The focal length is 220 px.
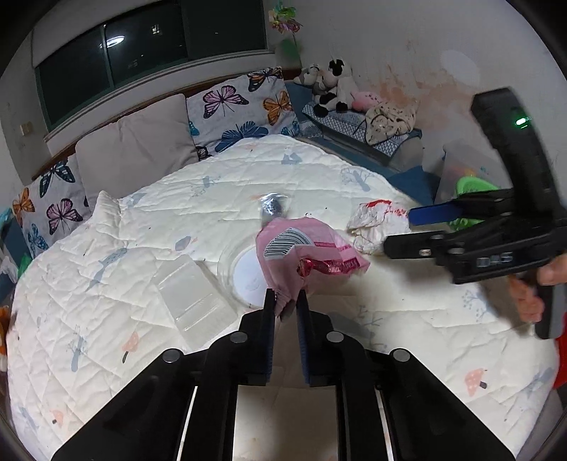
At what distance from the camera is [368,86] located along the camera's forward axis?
36.86 inches

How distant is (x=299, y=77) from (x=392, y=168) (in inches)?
30.44

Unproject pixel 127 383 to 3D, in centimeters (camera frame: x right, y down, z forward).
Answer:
(-14.0, 12.8, 12.6)

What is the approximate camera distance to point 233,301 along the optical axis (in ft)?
0.60

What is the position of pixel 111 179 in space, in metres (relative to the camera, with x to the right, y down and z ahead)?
(-0.741, -0.265, 0.699)

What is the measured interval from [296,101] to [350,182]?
1.08m

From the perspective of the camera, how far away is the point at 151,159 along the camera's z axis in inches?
29.86

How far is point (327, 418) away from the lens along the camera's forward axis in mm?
112

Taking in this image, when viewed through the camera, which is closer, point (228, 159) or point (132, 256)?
point (132, 256)

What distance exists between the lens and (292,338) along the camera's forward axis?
15.8 centimetres

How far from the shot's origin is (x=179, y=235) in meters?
0.25

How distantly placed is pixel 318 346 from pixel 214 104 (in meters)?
1.04

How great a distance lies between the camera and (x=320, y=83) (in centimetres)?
101.3

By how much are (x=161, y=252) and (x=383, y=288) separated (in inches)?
9.61

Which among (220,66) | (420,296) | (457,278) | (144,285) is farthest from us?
(220,66)

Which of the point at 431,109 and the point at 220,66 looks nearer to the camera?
the point at 431,109

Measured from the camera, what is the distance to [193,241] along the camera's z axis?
9.44 inches

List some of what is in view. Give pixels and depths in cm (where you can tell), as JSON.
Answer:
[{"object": "white quilt", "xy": [106, 283], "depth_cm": 20.1}, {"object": "foil scrap", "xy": [271, 209], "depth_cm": 26.6}, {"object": "clear plastic tray", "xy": [191, 297]}, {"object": "round clear plastic lid", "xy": [244, 273]}, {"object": "pink snack wrapper", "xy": [304, 248], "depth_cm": 14.5}]
